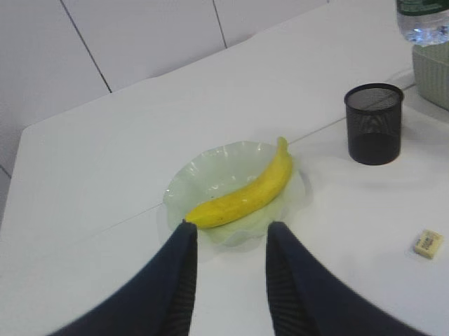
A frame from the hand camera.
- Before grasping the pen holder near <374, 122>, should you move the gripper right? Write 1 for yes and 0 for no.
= 1
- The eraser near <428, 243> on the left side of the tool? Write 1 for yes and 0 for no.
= 0
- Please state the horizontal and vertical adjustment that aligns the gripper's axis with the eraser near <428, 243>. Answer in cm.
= 24.0 to the right / 17.5 down
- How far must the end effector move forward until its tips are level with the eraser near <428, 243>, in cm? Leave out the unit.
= 25.3
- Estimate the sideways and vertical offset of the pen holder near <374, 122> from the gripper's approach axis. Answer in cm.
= 21.2 to the right / 6.3 down
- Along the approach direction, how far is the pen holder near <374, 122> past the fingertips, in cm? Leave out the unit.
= 38.9
